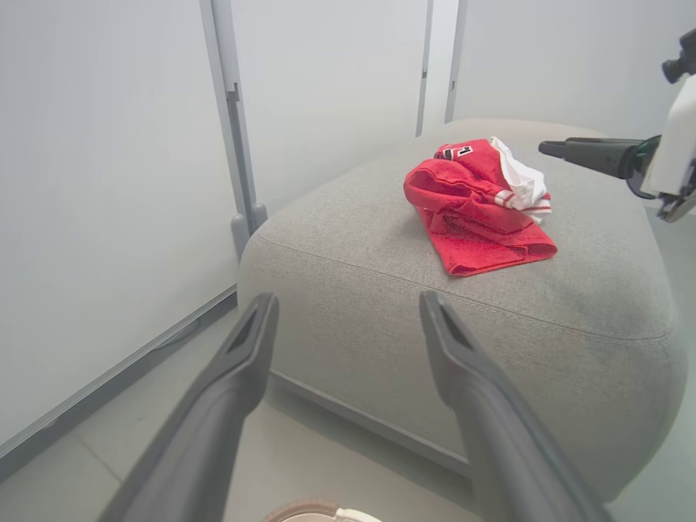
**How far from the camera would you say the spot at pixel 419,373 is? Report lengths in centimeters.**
40.7

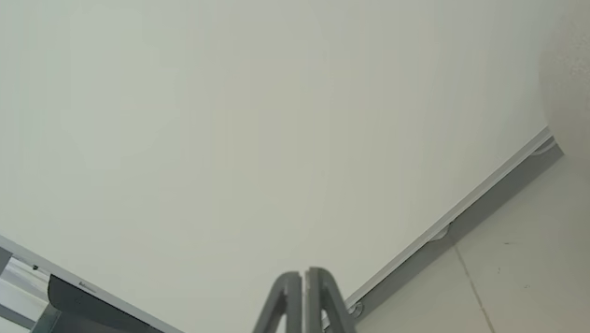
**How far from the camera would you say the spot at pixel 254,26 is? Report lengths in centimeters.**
67.8

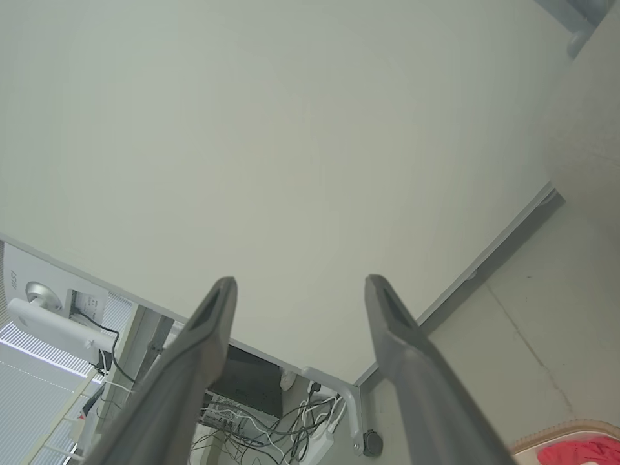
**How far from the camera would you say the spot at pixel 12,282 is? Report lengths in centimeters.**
109.0

